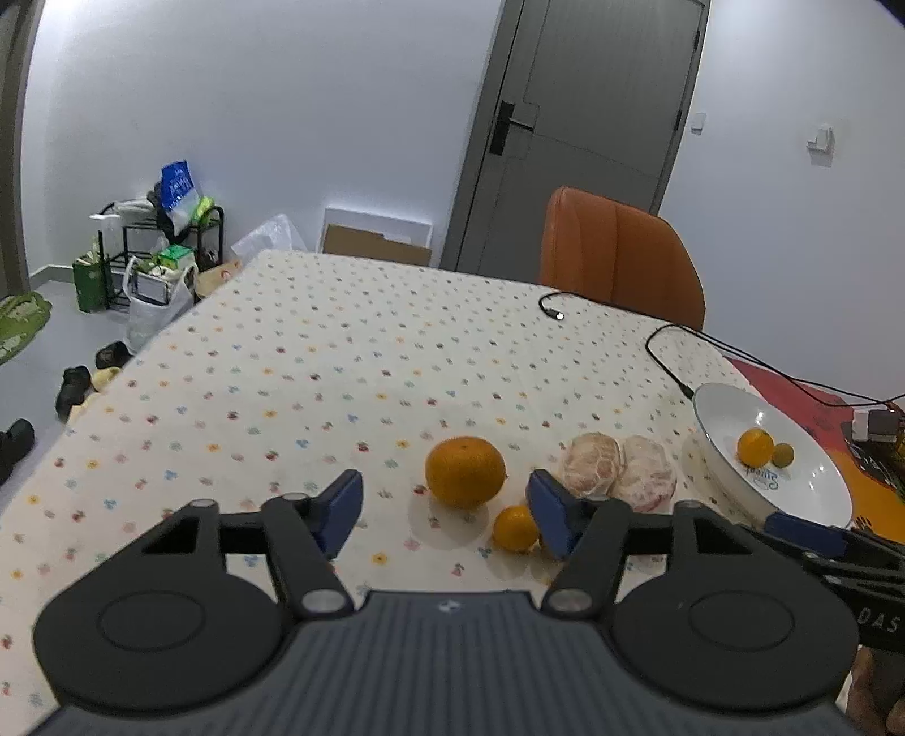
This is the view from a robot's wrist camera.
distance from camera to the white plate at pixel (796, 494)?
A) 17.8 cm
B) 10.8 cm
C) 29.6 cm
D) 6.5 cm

C

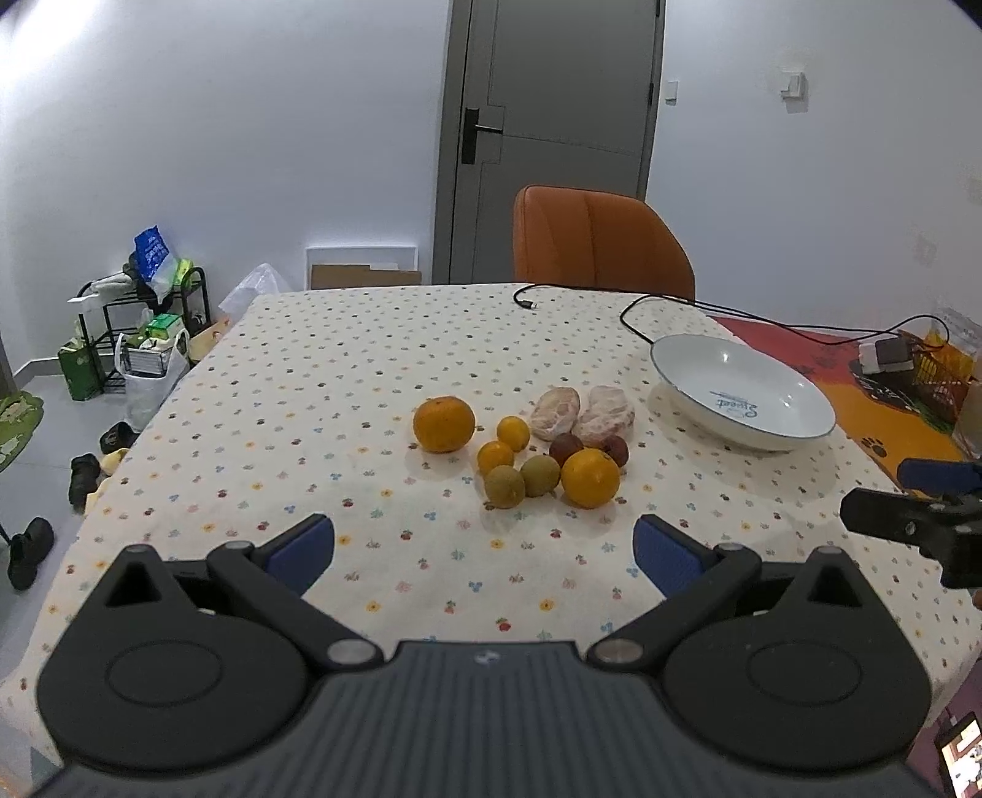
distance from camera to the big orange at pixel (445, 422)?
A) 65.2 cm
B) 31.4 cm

B

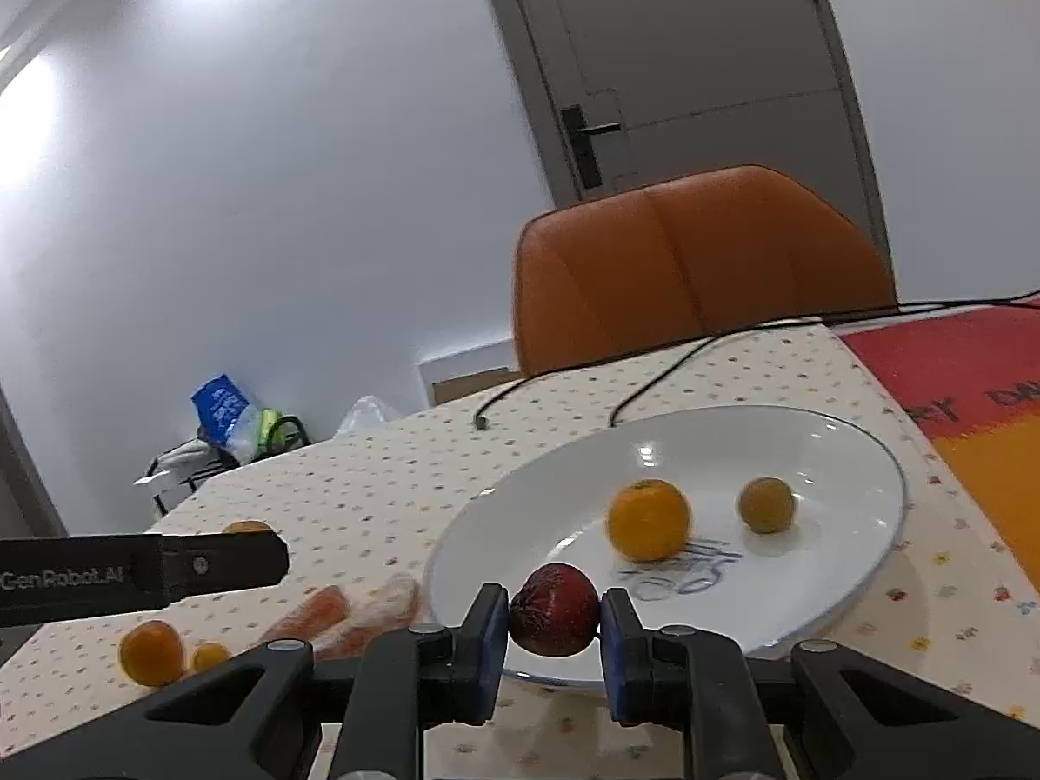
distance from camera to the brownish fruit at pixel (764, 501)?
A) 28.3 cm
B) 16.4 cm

A

